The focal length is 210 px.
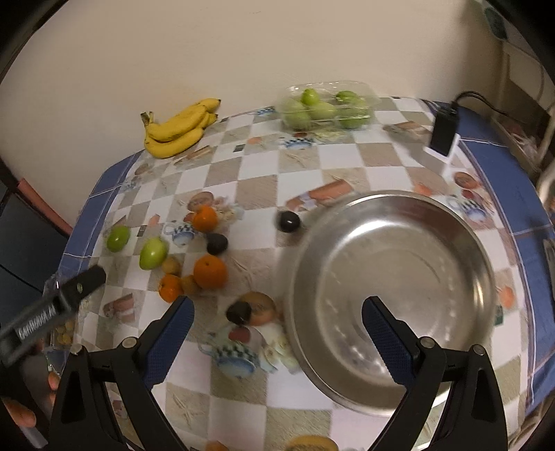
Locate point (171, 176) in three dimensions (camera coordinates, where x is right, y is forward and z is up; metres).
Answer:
(-0.223, 0.397, 0.132)

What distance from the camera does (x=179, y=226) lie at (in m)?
0.321

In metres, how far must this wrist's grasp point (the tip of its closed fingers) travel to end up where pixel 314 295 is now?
0.096

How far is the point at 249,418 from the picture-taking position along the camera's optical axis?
0.164 meters

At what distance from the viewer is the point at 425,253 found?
20.5 cm

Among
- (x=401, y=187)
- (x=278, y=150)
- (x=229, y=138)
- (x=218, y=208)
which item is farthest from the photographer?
(x=229, y=138)

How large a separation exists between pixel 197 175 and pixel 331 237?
279 mm

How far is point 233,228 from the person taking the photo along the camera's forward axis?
0.290 meters

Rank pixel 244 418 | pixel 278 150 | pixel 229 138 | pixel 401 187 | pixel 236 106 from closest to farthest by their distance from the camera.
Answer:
pixel 244 418
pixel 401 187
pixel 278 150
pixel 229 138
pixel 236 106

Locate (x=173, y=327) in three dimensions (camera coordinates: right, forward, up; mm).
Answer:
(-47, 83, -41)

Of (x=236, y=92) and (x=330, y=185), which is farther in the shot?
(x=236, y=92)

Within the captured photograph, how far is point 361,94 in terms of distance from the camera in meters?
0.345

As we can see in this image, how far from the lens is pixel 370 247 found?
8.95 inches

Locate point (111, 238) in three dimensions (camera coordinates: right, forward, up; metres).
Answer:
(-0.313, 0.315, 0.000)

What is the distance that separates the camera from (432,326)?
0.546 ft

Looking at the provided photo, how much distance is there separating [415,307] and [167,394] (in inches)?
12.39

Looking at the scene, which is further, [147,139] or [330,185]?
[147,139]

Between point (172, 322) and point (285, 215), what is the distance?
0.193 metres

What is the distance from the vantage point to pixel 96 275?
12.7cm

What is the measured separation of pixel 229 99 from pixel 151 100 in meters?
0.226

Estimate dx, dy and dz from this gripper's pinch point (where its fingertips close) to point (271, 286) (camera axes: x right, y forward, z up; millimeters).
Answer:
(-7, 108, -17)

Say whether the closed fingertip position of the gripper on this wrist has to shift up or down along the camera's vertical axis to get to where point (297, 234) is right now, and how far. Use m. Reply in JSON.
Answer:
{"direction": "up", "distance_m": 0.042}

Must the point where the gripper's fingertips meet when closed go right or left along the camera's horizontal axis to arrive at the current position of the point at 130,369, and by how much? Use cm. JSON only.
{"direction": "left", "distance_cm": 5.1}

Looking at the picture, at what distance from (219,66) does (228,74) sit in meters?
0.031

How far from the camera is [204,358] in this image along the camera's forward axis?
20.8 centimetres

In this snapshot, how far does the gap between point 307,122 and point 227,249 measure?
0.265m

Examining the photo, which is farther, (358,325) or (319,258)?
(319,258)
